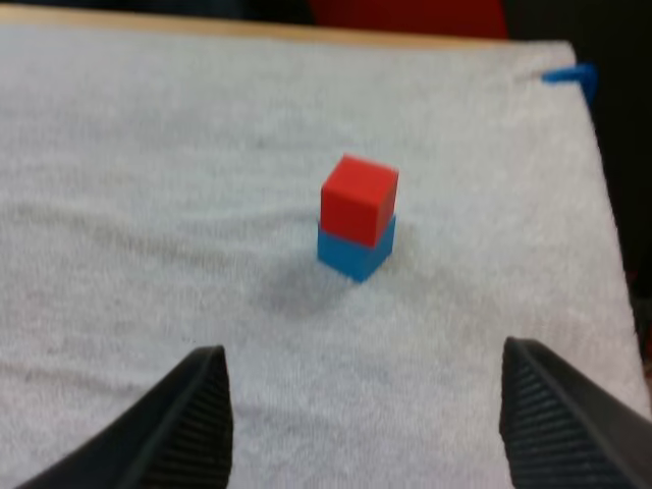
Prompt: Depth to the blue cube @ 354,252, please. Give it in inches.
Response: Roughly 16.8 in from the viewpoint.

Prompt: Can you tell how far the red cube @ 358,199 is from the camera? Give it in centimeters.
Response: 39.1 cm, roughly.

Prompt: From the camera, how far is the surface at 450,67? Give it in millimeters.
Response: Somewhere near 655 mm.

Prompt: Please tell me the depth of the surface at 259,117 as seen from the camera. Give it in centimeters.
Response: I'd estimate 58.7 cm.

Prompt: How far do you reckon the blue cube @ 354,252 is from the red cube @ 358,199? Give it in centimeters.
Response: They're about 4.9 cm apart.

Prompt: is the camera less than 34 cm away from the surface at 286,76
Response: No.

